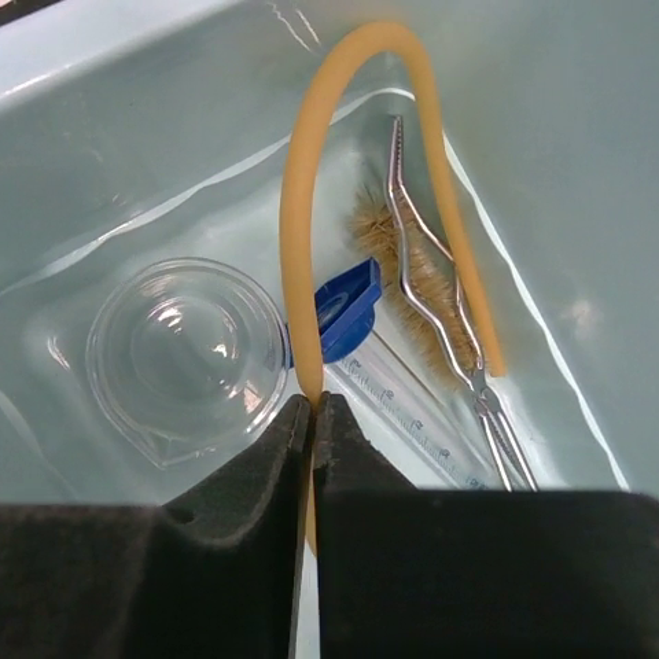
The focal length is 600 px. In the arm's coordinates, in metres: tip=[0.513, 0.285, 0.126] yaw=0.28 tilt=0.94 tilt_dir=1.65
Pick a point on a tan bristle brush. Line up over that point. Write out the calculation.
Tan bristle brush: pixel (374, 225)
Where the gripper would land: (259, 387)
Gap right in the picture ≈ 0.047 m
Gap up in the picture ≈ 0.067 m
Picture right, in the arm's axes = (cos(yaw), sin(yaw)) = (cos(0.28), sin(0.28)) = (0.961, 0.276)
Picture up, in the arm's axes = (-sin(yaw), cos(yaw)) = (-0.276, 0.961)
Move = gap right × picture right + gap up × picture up = 0.047 × (0.961, 0.276) + 0.067 × (-0.276, 0.961) = (0.027, 0.077) m
New position = tip + move = (0.513, 0.285) + (0.027, 0.077) = (0.540, 0.362) m
Length of the move = √(0.027² + 0.077²) = 0.082 m
Lined up to begin with (within 0.02 m)? 0.082 ≥ 0.02, so no
